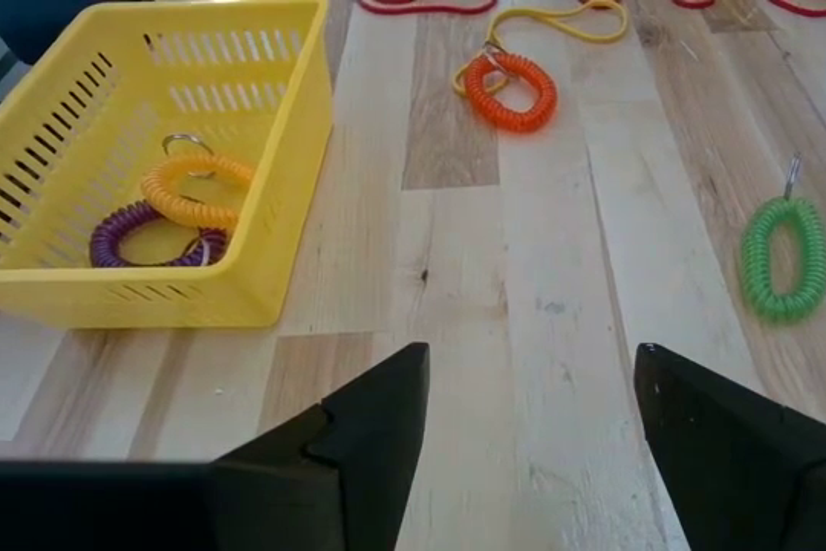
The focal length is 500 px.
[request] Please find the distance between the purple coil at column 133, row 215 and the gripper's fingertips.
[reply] about 19.9 cm
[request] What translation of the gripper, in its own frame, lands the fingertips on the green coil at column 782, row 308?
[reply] right by 10.2 cm, then down by 2.1 cm, then forward by 7.5 cm
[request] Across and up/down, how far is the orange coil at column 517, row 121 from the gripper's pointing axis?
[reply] right by 0.5 cm, then up by 4.1 cm
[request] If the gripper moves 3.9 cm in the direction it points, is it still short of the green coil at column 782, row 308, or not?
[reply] yes
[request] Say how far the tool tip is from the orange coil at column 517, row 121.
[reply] about 16.8 cm
